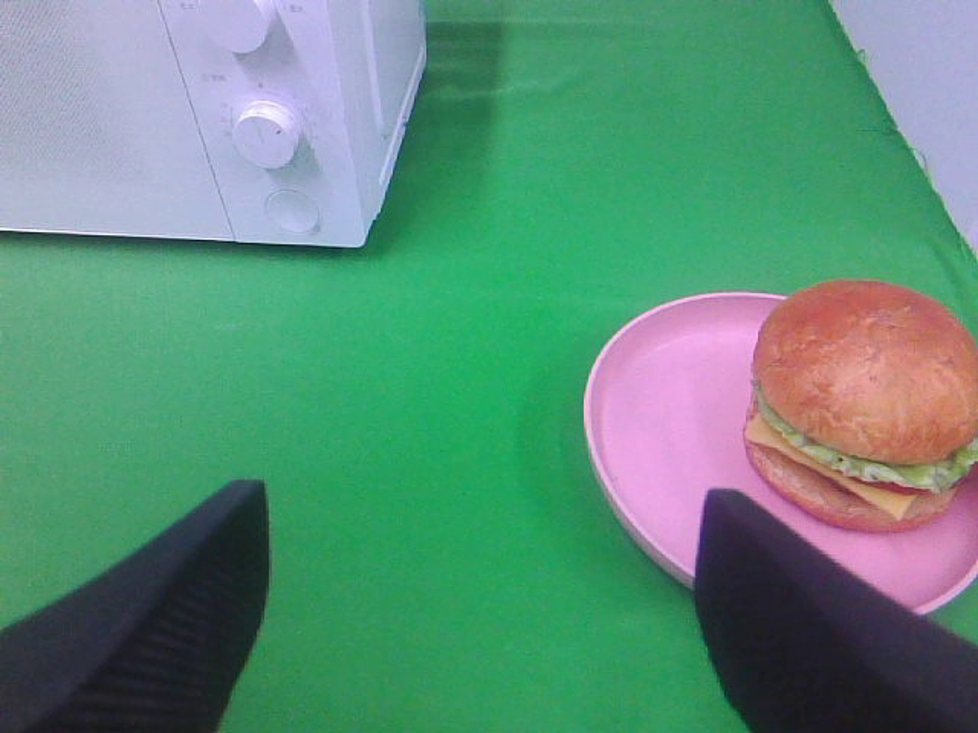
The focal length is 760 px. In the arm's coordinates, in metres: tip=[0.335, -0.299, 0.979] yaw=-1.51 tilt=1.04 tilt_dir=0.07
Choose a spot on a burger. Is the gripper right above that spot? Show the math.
Burger: pixel (864, 399)
Going straight down, the gripper lands: below the picture
Gap right in the picture ≈ 0.171 m
Gap up in the picture ≈ 0.142 m
Picture right, in the arm's axes = (cos(yaw), sin(yaw)) = (cos(-1.51), sin(-1.51)) = (0.061, -0.998)
Picture up, in the arm's axes = (-sin(yaw), cos(yaw)) = (0.998, 0.061)
Move = gap right · picture right + gap up · picture up = 0.171 · (0.061, -0.998) + 0.142 · (0.998, 0.061) = (0.152, -0.162) m
Target = tip + move = (0.335, -0.299) + (0.152, -0.162) = (0.487, -0.461) m
Distance to move = √(0.152² + (-0.162)²) = 0.222 m
Lined up (within 0.02 m)? 0.222 ≥ 0.02, so no
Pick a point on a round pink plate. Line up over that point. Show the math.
Round pink plate: pixel (680, 420)
Going straight down, the gripper lands: below the picture
Gap right in the picture ≈ 0.114 m
Gap up in the picture ≈ 0.183 m
Picture right, in the arm's axes = (cos(yaw), sin(yaw)) = (cos(-1.51), sin(-1.51)) = (0.061, -0.998)
Picture up, in the arm's axes = (-sin(yaw), cos(yaw)) = (0.998, 0.061)
Move = gap right · picture right + gap up · picture up = 0.114 · (0.061, -0.998) + 0.183 · (0.998, 0.061) = (0.190, -0.103) m
Target = tip + move = (0.335, -0.299) + (0.190, -0.103) = (0.525, -0.402) m
Distance to move = √(0.190² + (-0.103)²) = 0.216 m
Already lined up (within 0.02 m)? 0.216 ≥ 0.02, so no
